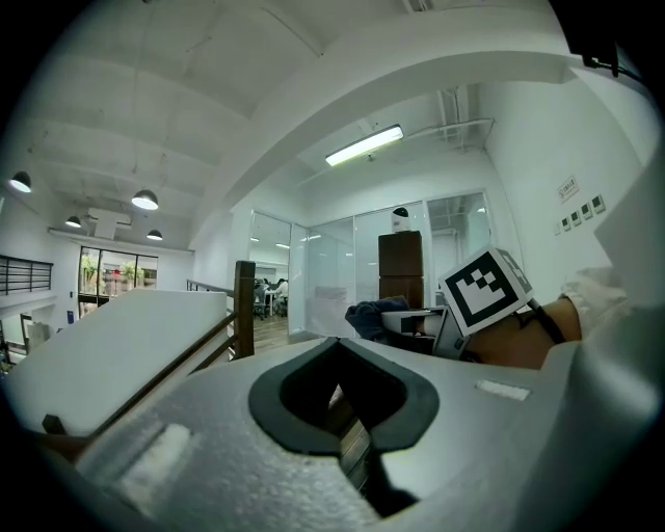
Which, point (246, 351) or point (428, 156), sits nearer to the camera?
point (246, 351)

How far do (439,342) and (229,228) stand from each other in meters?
2.84

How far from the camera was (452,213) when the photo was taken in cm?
219.3

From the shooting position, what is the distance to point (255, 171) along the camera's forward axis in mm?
1302

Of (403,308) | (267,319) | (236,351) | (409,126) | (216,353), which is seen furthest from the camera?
(267,319)

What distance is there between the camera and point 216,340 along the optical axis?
3.567 ft

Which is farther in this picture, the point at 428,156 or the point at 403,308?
the point at 428,156

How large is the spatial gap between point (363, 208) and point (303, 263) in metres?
1.71

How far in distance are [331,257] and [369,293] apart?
104.1 centimetres

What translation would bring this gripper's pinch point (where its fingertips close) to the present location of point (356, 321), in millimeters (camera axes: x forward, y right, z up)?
(137, 29, -45)

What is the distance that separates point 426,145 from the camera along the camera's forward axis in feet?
6.85

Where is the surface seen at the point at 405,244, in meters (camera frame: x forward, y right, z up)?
(0.480, 0.230, 0.055)

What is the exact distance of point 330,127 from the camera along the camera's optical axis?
0.88 metres

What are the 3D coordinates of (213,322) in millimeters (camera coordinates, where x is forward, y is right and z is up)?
(1104, -1040, -526)

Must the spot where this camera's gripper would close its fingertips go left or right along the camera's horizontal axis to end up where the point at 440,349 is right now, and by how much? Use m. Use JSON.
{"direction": "right", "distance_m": 0.111}

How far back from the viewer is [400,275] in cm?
47.6

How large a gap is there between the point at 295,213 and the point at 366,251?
1754 mm

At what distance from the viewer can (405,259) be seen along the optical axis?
475 mm

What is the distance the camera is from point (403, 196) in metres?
2.34

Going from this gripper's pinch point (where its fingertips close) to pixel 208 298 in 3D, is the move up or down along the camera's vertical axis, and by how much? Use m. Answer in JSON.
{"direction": "down", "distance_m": 0.265}

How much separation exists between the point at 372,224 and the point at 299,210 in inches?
65.72

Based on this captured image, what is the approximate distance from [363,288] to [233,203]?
237.5cm

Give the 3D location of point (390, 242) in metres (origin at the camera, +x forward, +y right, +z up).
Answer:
(0.510, 0.187, 0.064)

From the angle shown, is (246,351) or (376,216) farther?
(376,216)

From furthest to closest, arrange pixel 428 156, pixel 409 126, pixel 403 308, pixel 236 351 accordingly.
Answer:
pixel 428 156
pixel 409 126
pixel 236 351
pixel 403 308

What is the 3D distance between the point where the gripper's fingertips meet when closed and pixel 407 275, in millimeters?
418

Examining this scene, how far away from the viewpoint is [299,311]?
321.5 centimetres
